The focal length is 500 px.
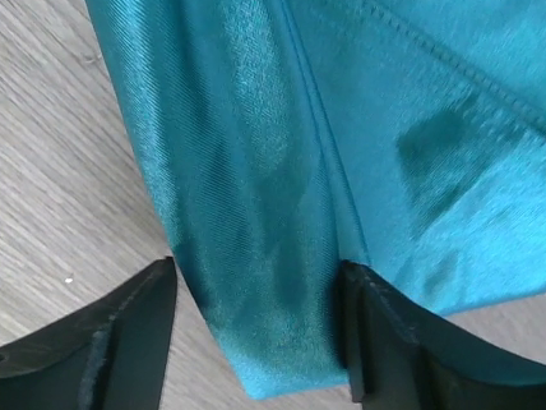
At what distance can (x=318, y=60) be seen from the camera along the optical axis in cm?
13.0

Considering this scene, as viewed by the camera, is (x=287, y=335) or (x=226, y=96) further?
(x=287, y=335)

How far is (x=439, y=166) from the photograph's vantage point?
0.147m

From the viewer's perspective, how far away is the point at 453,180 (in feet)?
0.486

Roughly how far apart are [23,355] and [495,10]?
133 millimetres

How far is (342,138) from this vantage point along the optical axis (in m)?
0.140

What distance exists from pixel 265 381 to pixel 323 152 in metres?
0.070

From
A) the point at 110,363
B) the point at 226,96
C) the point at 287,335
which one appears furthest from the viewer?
the point at 287,335

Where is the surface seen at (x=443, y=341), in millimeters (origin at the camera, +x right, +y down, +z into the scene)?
(29, 24, 86)

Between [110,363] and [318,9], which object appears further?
[318,9]

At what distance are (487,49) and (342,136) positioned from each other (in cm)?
4.5

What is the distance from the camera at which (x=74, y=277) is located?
6.35 inches

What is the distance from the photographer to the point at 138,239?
15.6cm

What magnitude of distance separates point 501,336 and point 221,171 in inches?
4.99

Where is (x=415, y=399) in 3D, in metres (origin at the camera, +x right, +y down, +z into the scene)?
(0.023, 0.032, 0.081)

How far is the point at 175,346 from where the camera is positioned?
0.176m

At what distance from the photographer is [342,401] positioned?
19.3 cm

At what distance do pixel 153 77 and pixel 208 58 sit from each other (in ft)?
0.043

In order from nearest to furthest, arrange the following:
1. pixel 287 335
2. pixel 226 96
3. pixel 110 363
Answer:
pixel 110 363 < pixel 226 96 < pixel 287 335

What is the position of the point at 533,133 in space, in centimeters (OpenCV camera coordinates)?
(7.5, -2.0, 14.3)

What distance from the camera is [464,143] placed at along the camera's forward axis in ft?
0.472

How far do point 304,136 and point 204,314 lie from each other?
0.185 feet

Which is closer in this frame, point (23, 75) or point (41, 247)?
point (23, 75)
